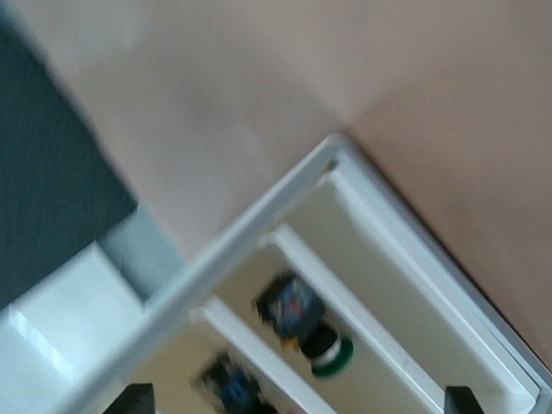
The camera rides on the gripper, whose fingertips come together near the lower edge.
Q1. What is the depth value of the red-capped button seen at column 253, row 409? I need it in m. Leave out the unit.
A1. 0.348

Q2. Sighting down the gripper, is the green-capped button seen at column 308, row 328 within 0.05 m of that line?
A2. Yep.

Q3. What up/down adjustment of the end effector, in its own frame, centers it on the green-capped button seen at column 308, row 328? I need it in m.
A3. 0.026 down

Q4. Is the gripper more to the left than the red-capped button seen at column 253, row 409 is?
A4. Nope.

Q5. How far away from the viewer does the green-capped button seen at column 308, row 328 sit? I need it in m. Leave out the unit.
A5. 0.348

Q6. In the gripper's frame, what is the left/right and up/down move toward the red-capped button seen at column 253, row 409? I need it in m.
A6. 0.045 left; 0.084 down

